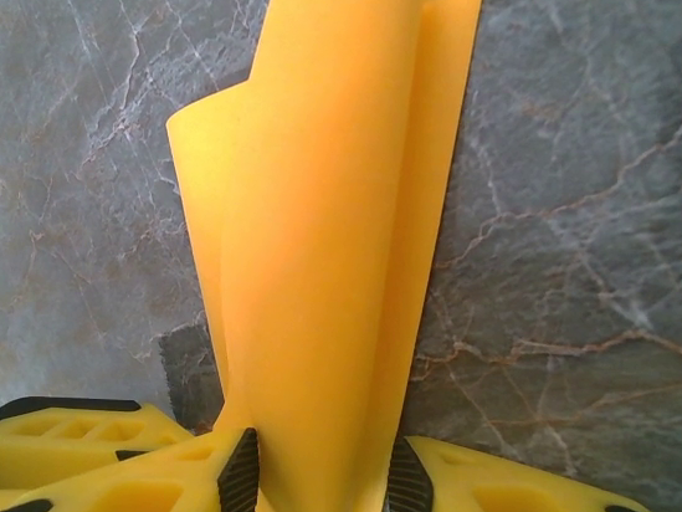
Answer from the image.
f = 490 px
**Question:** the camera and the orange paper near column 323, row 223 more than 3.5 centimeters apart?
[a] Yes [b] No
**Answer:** a

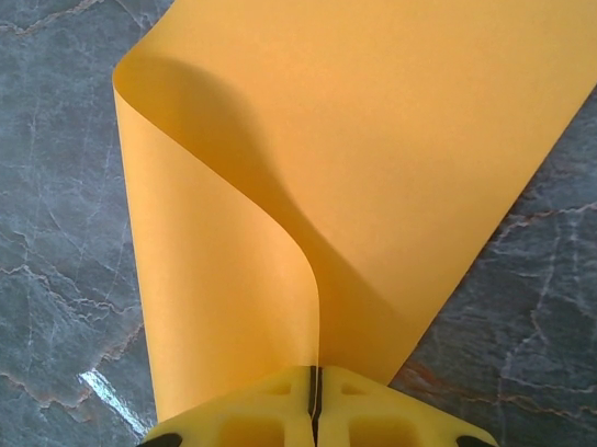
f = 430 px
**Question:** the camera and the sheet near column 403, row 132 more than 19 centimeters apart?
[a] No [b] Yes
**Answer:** a

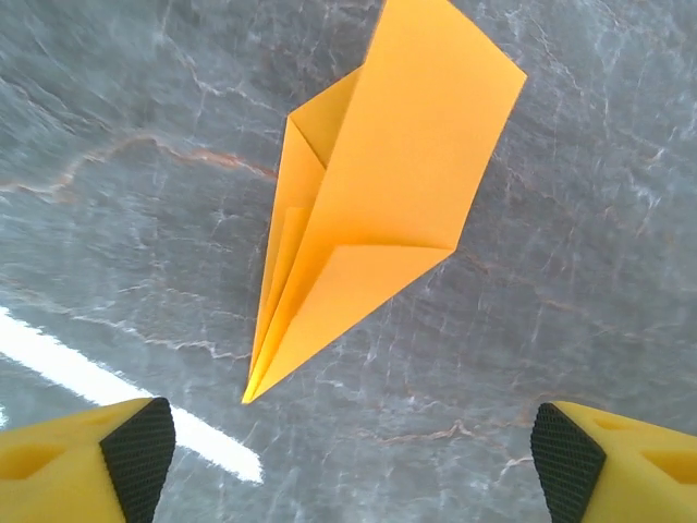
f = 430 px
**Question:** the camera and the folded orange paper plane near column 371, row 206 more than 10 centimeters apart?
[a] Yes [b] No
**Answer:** a

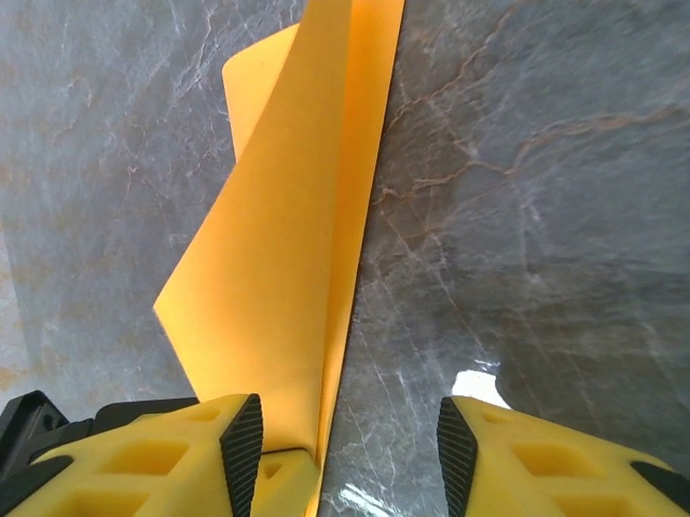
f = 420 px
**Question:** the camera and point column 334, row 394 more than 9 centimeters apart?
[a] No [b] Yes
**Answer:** b

